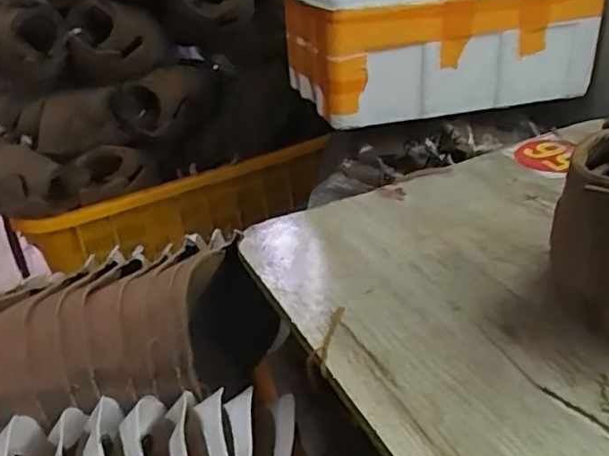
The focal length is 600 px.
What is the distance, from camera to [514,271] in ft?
1.927

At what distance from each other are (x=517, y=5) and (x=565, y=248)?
463 millimetres

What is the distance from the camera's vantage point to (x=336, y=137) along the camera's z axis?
1281mm

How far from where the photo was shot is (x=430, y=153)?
892 millimetres

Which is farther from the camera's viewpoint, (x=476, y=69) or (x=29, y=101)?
(x=29, y=101)

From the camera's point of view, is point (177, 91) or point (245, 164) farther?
point (245, 164)

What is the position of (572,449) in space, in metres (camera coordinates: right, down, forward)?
(0.182, 0.150, 0.403)

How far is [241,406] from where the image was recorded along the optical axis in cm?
53.9

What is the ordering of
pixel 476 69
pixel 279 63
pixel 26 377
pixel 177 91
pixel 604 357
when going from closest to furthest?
pixel 604 357, pixel 26 377, pixel 476 69, pixel 177 91, pixel 279 63

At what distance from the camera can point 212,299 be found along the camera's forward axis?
0.714 m

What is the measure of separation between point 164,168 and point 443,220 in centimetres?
78.3

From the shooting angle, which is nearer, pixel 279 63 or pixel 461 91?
pixel 461 91

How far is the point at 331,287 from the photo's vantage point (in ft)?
1.896

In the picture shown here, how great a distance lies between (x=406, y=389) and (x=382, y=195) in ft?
1.072

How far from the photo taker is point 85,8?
3.385 ft

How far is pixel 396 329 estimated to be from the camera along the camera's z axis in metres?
0.522

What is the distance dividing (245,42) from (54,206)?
1.506 ft

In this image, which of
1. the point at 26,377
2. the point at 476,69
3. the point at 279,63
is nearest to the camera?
the point at 26,377

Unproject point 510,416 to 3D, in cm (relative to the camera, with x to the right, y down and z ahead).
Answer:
(14.9, 13.6, 43.1)

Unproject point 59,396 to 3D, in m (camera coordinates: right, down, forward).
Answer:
(-0.220, 0.151, 0.549)

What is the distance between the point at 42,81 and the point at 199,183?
0.338 metres

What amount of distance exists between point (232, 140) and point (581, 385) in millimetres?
864

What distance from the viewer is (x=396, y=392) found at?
45.7 centimetres
